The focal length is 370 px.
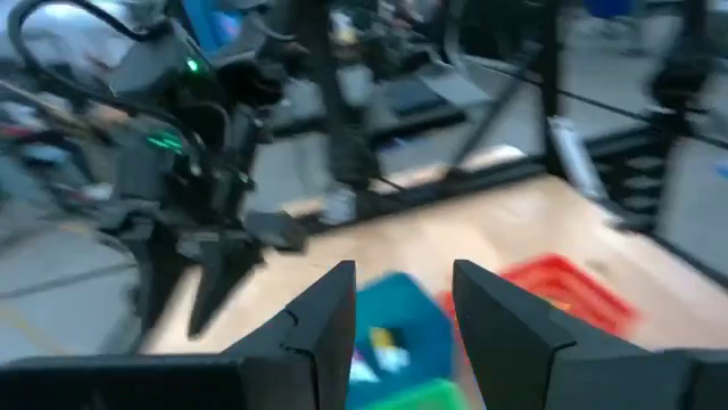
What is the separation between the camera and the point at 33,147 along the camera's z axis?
3349 mm

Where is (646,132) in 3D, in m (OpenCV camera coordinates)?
(0.534, -0.145, 0.695)

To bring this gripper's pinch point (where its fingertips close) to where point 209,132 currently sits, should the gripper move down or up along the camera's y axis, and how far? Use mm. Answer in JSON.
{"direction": "up", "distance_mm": 83}

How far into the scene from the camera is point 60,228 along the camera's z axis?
3642mm

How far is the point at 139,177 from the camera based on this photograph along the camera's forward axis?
270mm

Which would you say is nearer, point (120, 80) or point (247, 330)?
point (120, 80)

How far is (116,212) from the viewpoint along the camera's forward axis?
0.298 m

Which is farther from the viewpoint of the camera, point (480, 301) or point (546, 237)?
point (546, 237)

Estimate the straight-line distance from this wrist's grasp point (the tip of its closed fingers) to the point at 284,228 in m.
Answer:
0.185

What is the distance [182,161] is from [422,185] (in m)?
0.517

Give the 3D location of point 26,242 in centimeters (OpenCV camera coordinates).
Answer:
(-329.6, 32.3, 353.0)

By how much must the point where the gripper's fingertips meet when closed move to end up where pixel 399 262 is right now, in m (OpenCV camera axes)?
(0.040, 0.064, 0.458)

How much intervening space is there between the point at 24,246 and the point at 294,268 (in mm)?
4228

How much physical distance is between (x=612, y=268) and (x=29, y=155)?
4525 millimetres

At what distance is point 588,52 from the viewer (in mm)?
4166

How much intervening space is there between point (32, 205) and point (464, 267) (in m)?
5.505

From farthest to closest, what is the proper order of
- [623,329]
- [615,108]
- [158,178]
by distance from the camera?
[615,108] → [623,329] → [158,178]

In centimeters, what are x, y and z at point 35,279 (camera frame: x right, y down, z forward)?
(-251.7, 53.9, 277.0)

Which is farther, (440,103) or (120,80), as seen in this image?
(440,103)

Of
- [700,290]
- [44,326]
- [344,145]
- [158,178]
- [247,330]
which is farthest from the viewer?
[44,326]

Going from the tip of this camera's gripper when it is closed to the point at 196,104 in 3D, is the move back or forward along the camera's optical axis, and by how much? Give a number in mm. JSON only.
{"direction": "forward", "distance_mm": 180}

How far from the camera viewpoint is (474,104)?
37.42 inches

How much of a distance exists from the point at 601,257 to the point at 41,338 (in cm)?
278.7

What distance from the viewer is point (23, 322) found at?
7.475 feet

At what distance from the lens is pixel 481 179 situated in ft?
2.294

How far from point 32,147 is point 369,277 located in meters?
4.211

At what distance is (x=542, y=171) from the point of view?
2.239 feet
